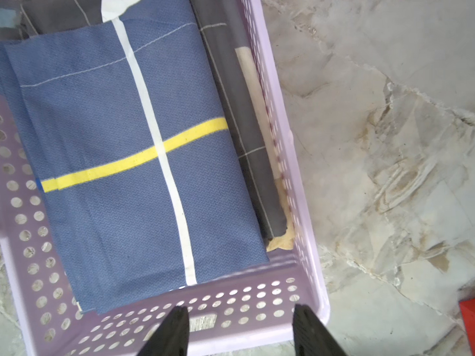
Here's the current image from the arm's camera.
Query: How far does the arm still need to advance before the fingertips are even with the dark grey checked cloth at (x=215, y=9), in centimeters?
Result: About 14.3 cm along the axis.
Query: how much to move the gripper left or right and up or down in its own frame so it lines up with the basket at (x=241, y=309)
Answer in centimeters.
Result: To center the basket at (x=241, y=309) on the tool axis, the gripper moves 0.2 cm to the left and 7.2 cm down.
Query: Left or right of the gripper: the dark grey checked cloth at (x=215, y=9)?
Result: Pretty sure it's left.
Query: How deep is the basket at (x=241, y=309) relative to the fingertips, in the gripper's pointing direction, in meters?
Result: Approximately 0.058 m.
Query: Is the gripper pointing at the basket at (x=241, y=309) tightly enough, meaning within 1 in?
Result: no
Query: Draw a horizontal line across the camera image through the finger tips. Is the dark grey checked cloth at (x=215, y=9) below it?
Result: No.
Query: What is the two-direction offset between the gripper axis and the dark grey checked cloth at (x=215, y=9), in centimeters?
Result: Move 2.2 cm to the left and 12.9 cm up.
